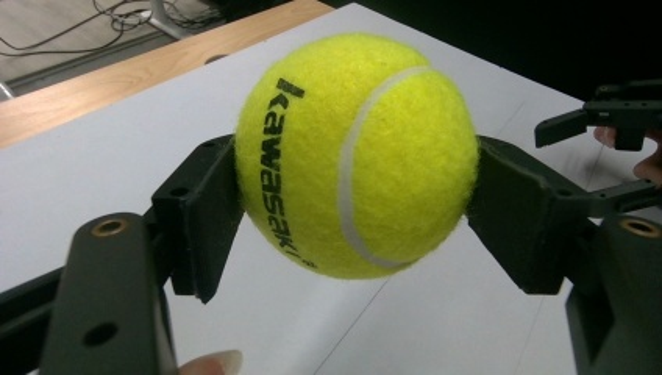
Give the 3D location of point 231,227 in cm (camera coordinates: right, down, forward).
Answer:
(-2.7, 1.1, 9.2)

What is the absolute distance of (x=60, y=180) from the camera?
260 millimetres

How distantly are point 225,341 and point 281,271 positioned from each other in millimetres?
55

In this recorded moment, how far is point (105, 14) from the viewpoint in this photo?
1.82 m

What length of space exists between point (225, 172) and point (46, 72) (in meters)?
1.89

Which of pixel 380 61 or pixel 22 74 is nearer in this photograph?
pixel 380 61

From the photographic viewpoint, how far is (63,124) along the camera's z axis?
0.30 meters

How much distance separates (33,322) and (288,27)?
0.53 m

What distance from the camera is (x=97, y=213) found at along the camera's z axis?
24.4 cm

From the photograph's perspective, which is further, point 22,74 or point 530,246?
point 22,74

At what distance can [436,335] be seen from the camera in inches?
8.45

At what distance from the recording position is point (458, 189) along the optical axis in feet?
0.24

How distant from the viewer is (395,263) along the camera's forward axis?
7.7 cm

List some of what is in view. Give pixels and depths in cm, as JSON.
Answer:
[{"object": "ball", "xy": [358, 155], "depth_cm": 6.4}]

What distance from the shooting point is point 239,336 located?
0.20 m

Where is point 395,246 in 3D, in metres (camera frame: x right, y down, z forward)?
(0.014, 0.012, 0.072)

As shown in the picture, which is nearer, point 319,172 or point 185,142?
point 319,172

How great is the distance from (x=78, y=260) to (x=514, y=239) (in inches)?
3.61
